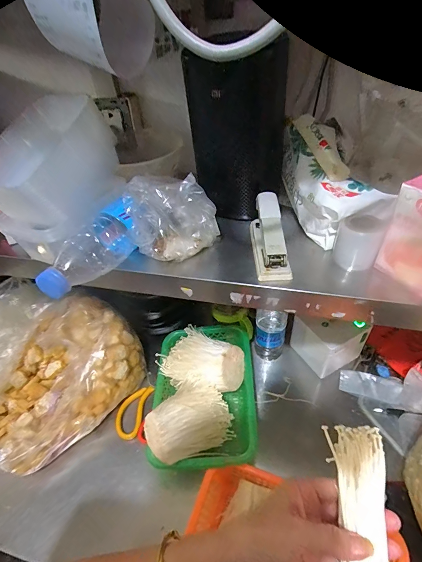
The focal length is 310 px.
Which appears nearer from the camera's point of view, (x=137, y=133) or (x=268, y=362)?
(x=137, y=133)

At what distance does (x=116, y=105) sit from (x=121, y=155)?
8.1cm

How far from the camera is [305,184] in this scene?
0.378 metres

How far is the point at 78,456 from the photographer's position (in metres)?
0.546

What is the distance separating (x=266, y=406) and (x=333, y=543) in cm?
39.1

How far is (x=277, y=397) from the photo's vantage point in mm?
640

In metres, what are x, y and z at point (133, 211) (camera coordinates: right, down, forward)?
(-0.092, -0.082, 0.366)

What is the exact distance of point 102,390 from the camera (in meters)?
0.575

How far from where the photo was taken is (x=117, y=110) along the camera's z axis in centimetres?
52.0

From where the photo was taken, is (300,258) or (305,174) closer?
(305,174)

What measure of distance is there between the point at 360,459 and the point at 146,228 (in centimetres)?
33.2

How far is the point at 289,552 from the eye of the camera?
0.832 feet

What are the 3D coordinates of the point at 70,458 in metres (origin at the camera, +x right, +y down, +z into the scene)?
(-0.247, 0.312, 0.541)

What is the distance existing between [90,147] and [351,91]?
1.249 feet

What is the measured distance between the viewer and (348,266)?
0.384m

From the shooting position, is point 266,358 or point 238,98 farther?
point 266,358

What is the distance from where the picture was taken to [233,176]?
429 mm

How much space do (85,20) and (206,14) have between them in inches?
11.46

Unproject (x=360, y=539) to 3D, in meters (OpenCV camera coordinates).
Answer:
(0.123, 0.212, 0.252)

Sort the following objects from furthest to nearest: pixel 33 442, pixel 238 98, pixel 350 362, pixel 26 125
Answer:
pixel 350 362 > pixel 33 442 > pixel 26 125 > pixel 238 98

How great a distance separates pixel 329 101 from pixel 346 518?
52.0 cm

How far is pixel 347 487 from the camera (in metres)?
0.272

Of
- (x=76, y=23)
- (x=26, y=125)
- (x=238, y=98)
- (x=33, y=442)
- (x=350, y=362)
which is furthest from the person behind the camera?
(x=350, y=362)
